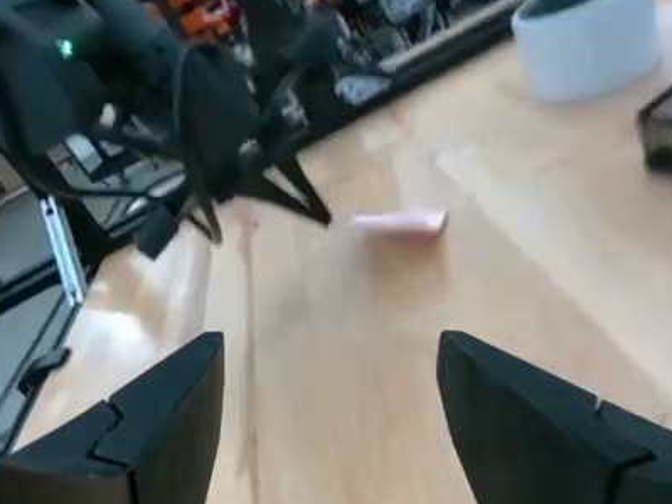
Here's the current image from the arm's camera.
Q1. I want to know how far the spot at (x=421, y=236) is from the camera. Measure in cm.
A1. It's 41.0 cm away.

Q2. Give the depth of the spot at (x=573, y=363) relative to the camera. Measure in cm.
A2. About 26.4 cm from the camera.

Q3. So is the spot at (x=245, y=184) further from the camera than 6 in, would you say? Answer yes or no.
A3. Yes

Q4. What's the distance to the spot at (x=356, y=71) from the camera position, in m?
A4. It's roughly 0.723 m from the lens.

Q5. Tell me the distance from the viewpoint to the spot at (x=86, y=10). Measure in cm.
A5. It's about 28.1 cm away.

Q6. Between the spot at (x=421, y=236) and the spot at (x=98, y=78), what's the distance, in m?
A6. Approximately 0.244 m.

